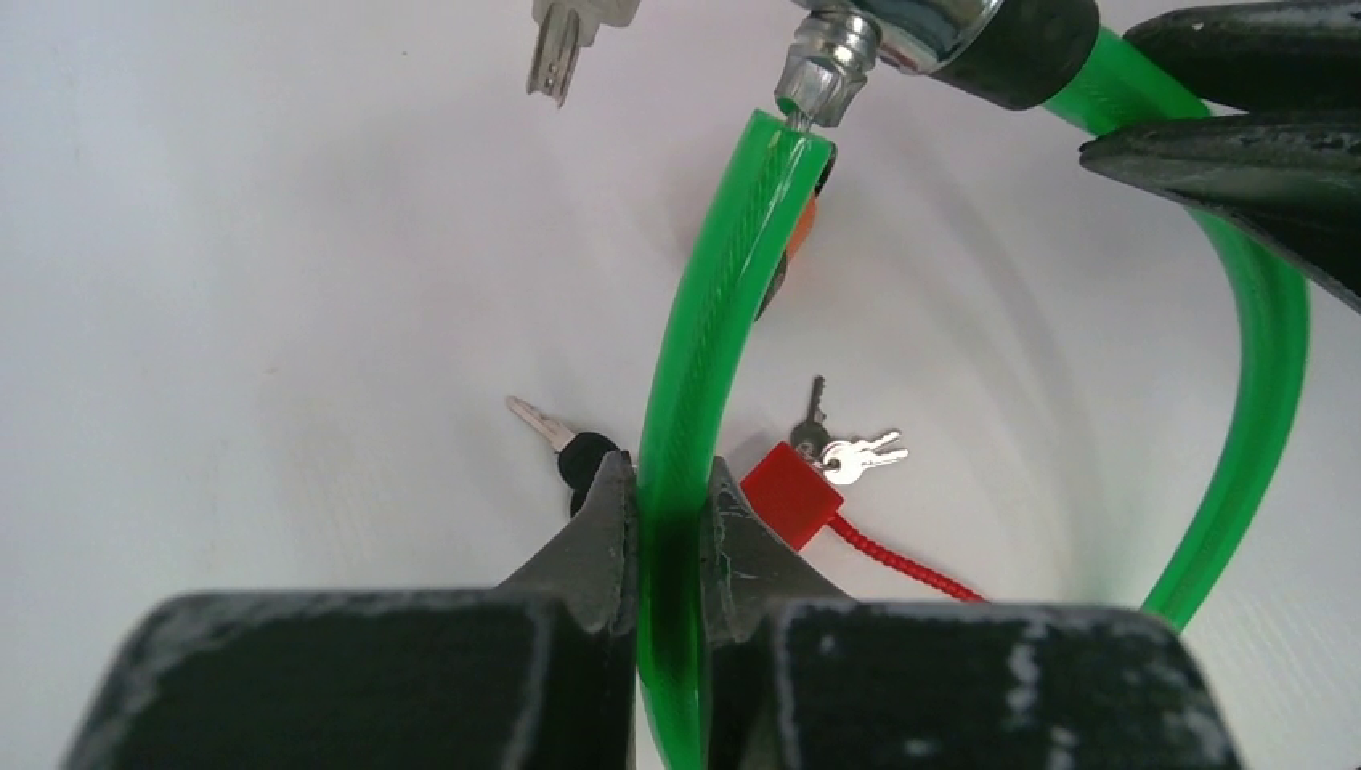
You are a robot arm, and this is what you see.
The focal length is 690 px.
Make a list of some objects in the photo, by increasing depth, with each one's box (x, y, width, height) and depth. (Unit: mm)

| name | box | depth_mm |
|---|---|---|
| black key | [507, 396, 111, 119] | 251 |
| silver key | [822, 430, 86, 56] | 257 |
| silver key | [790, 375, 41, 90] | 259 |
| silver key | [506, 396, 70, 56] | 261 |

